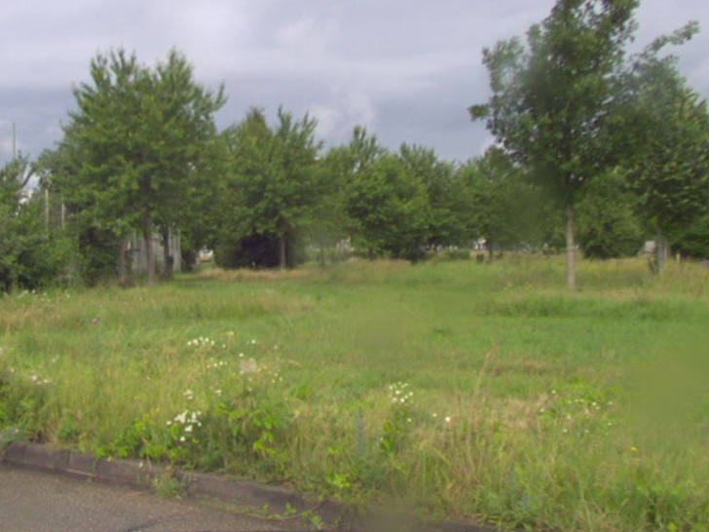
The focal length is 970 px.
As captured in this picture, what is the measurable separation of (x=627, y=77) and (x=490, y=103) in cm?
374

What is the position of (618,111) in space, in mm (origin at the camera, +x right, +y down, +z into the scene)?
(7222, -4258, 29791)

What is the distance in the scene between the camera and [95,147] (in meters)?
34.7

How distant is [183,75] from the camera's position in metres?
35.5

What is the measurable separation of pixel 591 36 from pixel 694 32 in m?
3.20

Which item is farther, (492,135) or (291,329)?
(492,135)

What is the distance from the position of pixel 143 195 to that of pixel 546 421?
29.8 meters

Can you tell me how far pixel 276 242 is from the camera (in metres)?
58.9

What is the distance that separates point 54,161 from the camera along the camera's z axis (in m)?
40.1

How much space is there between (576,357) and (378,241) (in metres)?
56.2

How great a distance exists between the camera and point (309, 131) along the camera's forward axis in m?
53.6

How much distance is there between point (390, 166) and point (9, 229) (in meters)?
50.6

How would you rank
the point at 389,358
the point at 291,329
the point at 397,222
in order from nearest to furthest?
the point at 389,358 → the point at 291,329 → the point at 397,222

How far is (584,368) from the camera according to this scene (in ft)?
38.8

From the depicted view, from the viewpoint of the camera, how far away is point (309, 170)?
52.7 metres

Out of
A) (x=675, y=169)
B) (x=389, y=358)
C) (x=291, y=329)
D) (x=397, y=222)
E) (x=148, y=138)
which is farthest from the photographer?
(x=397, y=222)

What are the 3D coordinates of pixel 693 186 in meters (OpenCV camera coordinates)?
(13.22, -3.12, 43.15)

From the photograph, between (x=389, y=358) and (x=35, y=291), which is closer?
(x=389, y=358)

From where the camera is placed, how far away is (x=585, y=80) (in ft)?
91.2

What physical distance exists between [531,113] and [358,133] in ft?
136

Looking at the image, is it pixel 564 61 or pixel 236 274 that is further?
pixel 236 274

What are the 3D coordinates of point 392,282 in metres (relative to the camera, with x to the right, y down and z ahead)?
(1.28, 0.58, 37.71)

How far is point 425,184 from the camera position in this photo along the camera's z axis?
257ft
